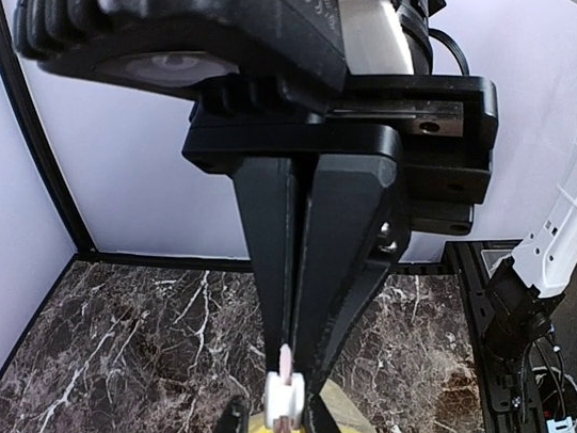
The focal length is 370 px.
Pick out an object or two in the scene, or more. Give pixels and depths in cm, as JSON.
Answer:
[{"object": "pink zipper strip", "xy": [285, 362], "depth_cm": 9.3}]

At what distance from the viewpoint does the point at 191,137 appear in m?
0.12

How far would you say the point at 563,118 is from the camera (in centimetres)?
44.1

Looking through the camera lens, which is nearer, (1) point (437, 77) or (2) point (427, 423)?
(1) point (437, 77)

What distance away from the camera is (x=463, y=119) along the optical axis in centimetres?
8.8

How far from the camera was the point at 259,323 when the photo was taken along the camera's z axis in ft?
1.68

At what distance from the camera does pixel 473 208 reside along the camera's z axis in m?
0.12

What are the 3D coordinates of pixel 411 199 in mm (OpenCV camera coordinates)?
(44, -6, 127)

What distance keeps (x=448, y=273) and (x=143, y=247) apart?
57.6cm

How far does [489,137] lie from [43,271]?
2.400 ft

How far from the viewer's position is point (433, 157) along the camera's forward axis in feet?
0.34

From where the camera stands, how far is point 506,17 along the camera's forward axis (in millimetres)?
372

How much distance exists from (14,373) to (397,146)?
0.64 meters

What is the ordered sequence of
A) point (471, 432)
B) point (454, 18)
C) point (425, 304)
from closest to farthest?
point (471, 432) < point (454, 18) < point (425, 304)

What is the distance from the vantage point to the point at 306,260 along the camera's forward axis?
0.10 metres

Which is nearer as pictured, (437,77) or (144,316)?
(437,77)

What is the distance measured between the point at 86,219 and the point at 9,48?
1.228ft

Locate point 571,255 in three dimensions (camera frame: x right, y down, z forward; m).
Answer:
(0.275, 0.038, 0.282)
